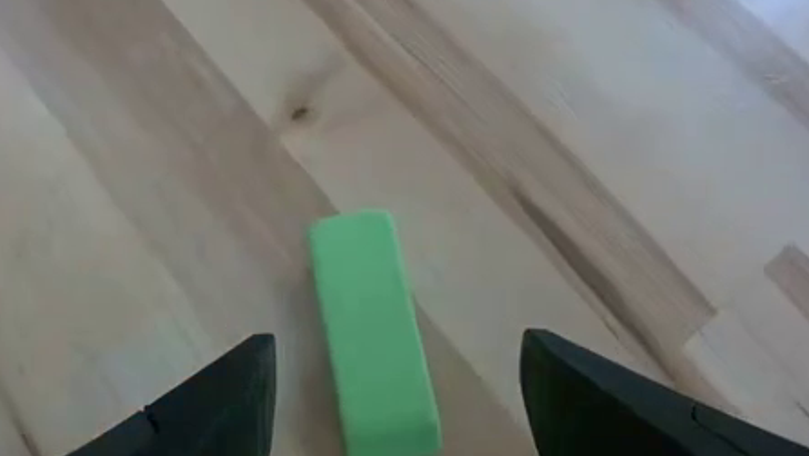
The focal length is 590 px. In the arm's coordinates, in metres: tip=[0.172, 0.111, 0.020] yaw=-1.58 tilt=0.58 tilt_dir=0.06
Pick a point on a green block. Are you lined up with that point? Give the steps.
Green block: at (372, 340)
Going straight down, the gripper lands at: (403, 371)
Error right in the image ≈ -0.007 m
Error up in the image ≈ 0.008 m
Image right, in the arm's axes = (cos(yaw), sin(yaw)) = (cos(-1.58), sin(-1.58)) = (-0.009, -1.000)
Image up, in the arm's axes = (-sin(yaw), cos(yaw)) = (1.000, -0.009)
Move = error right * image right + error up * image up = -0.007 * (-0.009, -1.000) + 0.008 * (1.000, -0.009) = (0.008, 0.007) m
Goal = tip + move = (0.172, 0.111) + (0.008, 0.007) = (0.180, 0.118) m
Distance to move = sqrt(0.008^2 + 0.007^2) = 0.011 m
Lined up (within 0.02 m)? 0.011 < 0.02, so yes
